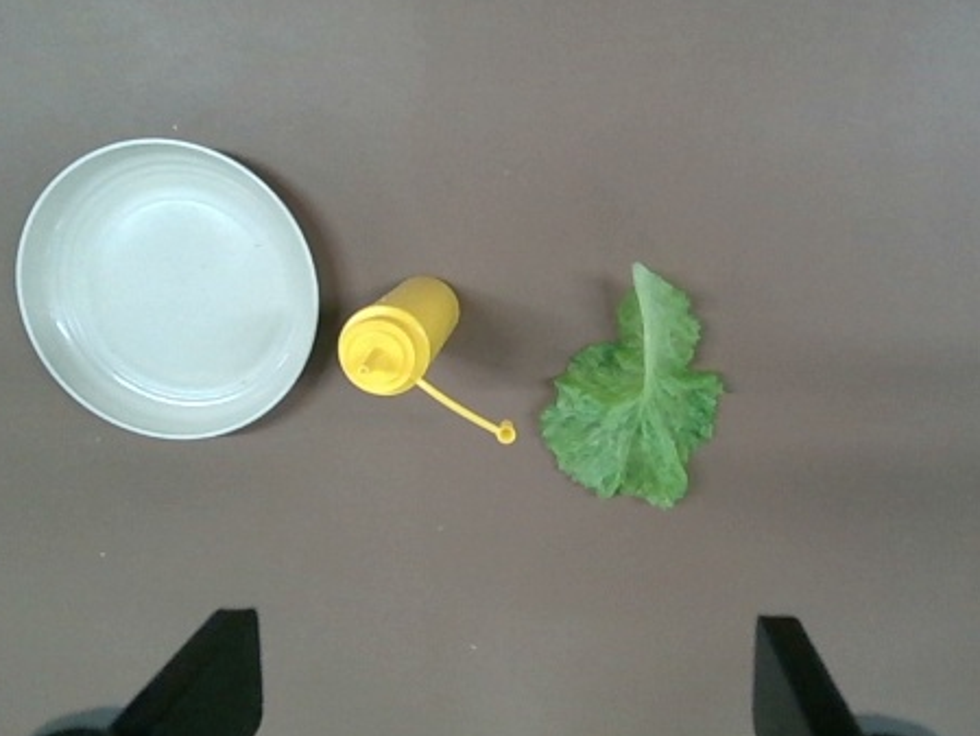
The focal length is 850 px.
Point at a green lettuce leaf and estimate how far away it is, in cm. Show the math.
Location: (625, 422)
Endpoints: (587, 486), (697, 321)
Size in the image = √((697 - 587)² + (486 - 321)²) = 198 px
Actual size ≈ 13.8 cm
Distance from the camera = focal length · actual size / size in the image = 850 · 13.8 / 198 = 59.2 cm
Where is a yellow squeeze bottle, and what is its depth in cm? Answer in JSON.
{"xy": [393, 339], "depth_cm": 42.4}
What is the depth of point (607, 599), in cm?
61.6
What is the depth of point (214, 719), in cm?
13.1
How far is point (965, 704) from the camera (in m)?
0.630
